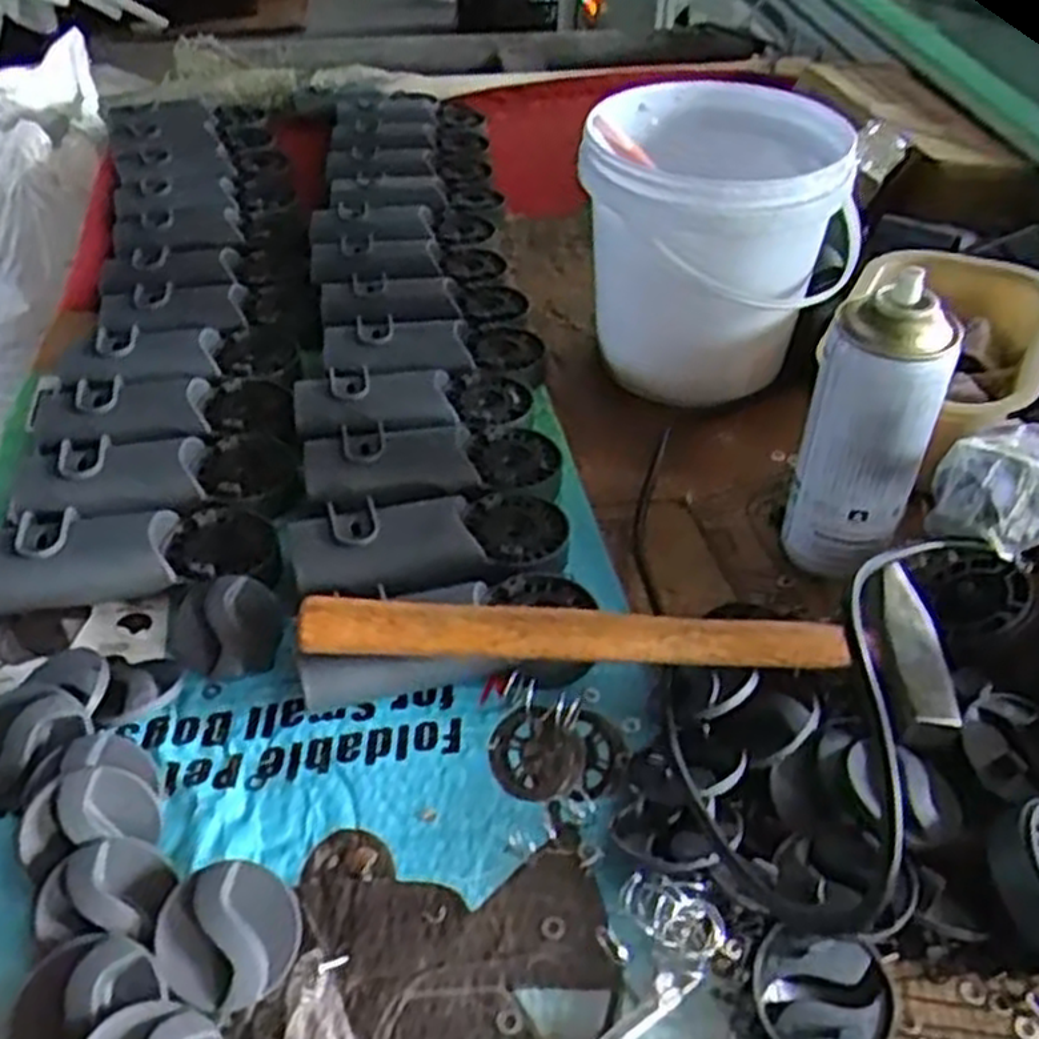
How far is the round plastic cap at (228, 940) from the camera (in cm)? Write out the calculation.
Edge pixels: (225, 859), (225, 1019)
Real size ≈ 6.6 cm
Size in pixels = 1019 - 859 = 160 px
Focal length ≈ 990 px
Distance = focal length × real size / size in pixels = 990 × 6.6 / 160 = 40.8 cm
